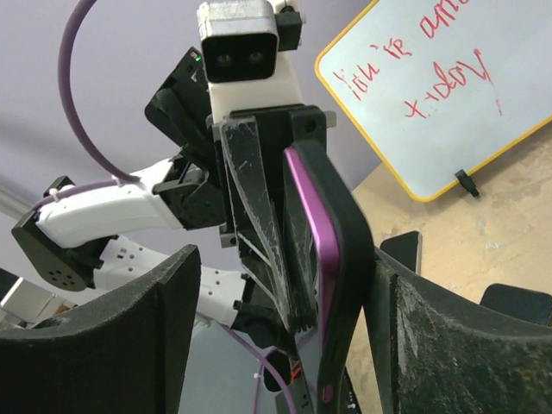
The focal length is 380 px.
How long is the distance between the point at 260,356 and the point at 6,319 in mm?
923

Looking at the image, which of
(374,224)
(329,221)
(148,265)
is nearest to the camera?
(329,221)

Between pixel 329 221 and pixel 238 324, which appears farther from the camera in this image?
pixel 238 324

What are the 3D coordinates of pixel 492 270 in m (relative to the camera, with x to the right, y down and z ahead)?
(0.251, 0.074, 0.426)

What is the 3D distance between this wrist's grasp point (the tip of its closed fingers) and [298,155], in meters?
0.039

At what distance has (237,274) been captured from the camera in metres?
0.527

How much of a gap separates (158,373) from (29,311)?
49.97 inches

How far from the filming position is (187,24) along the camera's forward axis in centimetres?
62.1

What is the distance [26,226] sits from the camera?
16.53 inches

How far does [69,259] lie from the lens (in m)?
0.459

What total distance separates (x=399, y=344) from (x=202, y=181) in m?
0.272

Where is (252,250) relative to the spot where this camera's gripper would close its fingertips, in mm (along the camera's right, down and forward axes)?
(-17, 12, 103)

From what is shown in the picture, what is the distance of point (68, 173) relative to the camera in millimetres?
723

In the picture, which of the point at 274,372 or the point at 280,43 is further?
the point at 274,372

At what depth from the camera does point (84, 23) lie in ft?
1.988

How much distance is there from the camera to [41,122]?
2.210 ft

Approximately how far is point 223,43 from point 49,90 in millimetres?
589

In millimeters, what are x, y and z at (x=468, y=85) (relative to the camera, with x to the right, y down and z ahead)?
(256, -161, 491)

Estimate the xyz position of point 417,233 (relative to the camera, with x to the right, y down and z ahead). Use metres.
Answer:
(0.207, 0.038, 0.541)

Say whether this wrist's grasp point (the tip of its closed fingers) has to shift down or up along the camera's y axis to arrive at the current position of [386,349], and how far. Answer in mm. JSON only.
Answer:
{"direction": "down", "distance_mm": 24}

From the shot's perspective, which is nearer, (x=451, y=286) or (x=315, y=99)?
(x=451, y=286)

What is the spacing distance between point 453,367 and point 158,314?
0.070 meters

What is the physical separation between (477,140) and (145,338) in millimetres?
520

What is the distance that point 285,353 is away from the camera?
0.570 meters

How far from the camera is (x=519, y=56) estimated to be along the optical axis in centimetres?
46.1

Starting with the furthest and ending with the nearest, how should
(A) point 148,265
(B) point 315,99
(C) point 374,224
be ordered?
(B) point 315,99
(C) point 374,224
(A) point 148,265

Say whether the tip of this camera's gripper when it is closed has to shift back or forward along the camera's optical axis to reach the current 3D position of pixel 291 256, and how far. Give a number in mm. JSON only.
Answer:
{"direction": "forward", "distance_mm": 57}
